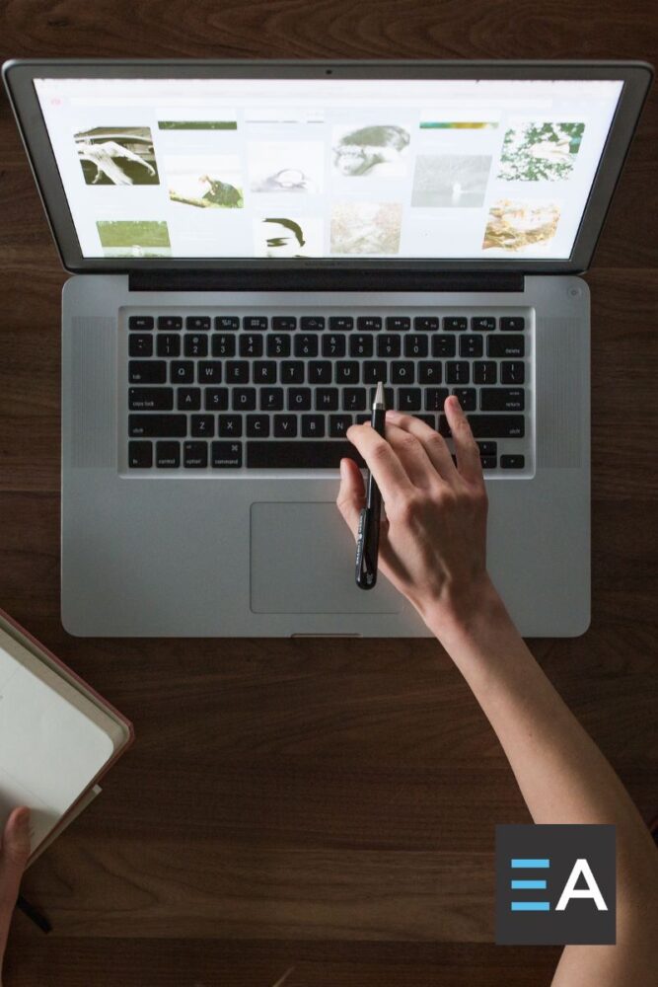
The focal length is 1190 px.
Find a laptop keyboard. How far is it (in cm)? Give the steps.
Position in the image: (319, 385)
Opposite edges: (129, 394), (529, 376)
Apparent size = sqrt((529 - 129)^2 + (394 - 376)^2) = 400 px
Real size: about 27.6 cm
Depth = focal length * real size / apparent size = 1190 * 27.6 / 400 = 82.1 cm
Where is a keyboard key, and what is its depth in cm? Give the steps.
Position in the image: (300, 455)
Opposite edges: (247, 455), (358, 454)
Apparent size = sqrt((358 - 247)^2 + (455 - 454)^2) = 111 px
Real size: about 7.7 cm
Depth = focal length * real size / apparent size = 1190 * 7.7 / 111 = 82.5 cm
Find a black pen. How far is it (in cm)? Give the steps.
Position in the image: (370, 511)
Opposite edges: (364, 588), (380, 381)
Apparent size = sqrt((380 - 364)^2 + (588 - 381)^2) = 208 px
Real size: about 13.4 cm
Depth = focal length * real size / apparent size = 1190 * 13.4 / 208 = 76.7 cm
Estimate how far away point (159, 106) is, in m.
0.70
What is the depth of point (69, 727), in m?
0.78
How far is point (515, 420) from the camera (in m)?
0.82
